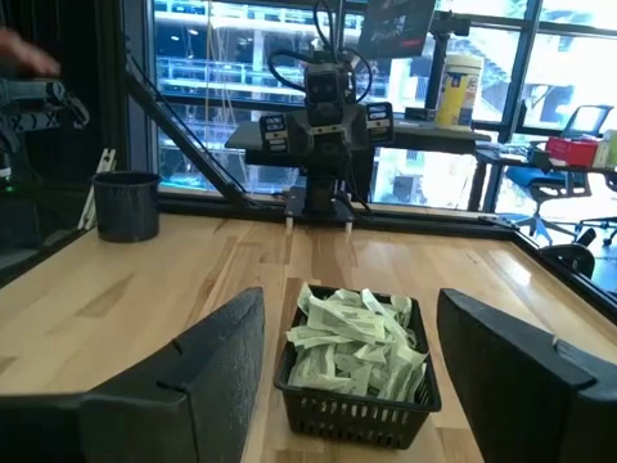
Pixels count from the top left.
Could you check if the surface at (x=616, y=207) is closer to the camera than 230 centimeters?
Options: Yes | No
No

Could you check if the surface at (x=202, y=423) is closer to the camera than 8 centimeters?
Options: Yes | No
Yes

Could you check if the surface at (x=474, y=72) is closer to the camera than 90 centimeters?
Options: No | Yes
No

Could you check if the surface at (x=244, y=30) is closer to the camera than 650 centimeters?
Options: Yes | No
Yes

